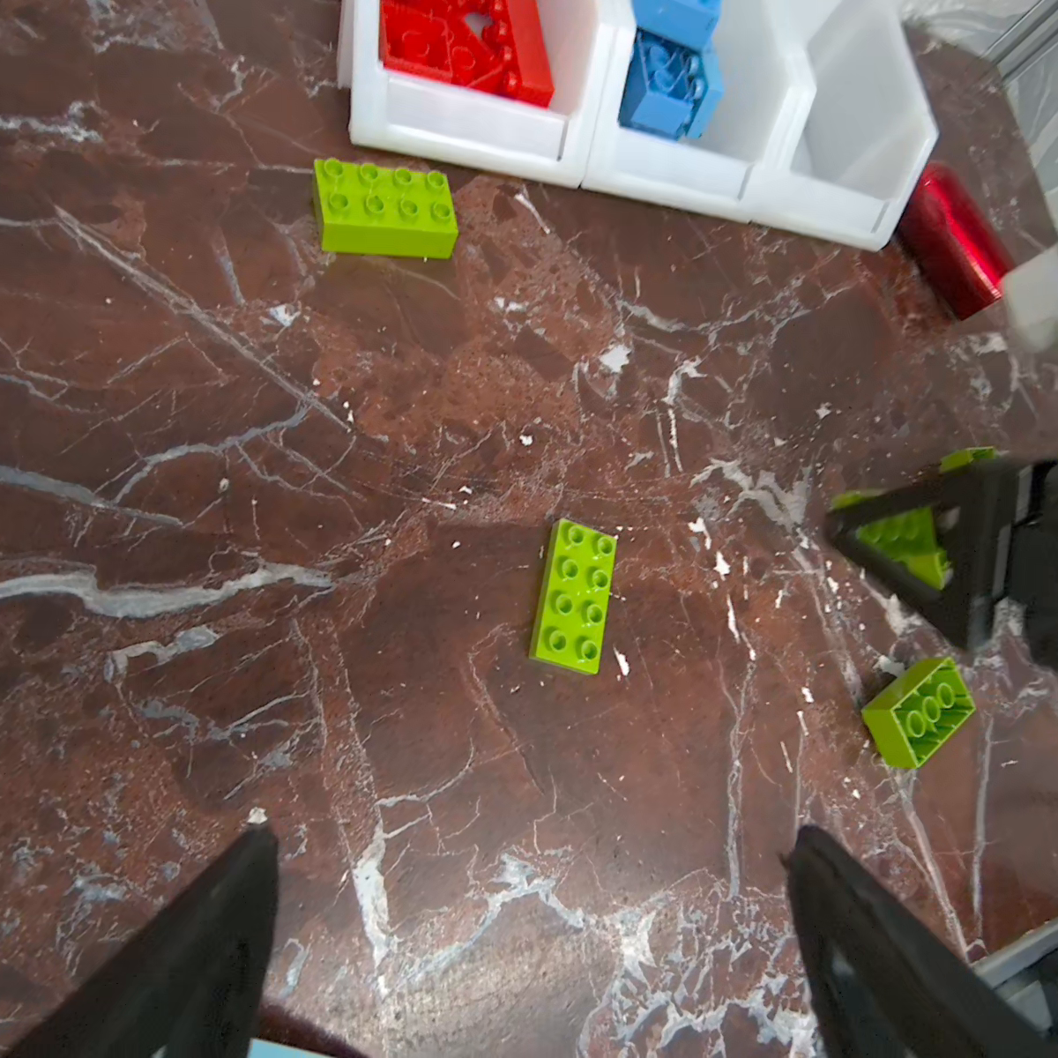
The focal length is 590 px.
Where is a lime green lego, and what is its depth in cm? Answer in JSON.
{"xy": [385, 211], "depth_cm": 27.5}
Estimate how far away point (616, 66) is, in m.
0.292
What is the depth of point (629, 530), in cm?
31.1
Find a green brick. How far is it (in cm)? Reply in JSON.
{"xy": [926, 707], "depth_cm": 33.8}
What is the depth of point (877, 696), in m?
0.348
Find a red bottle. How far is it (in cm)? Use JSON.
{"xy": [949, 240], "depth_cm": 44.9}
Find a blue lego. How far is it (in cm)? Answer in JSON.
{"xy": [673, 90], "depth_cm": 34.7}
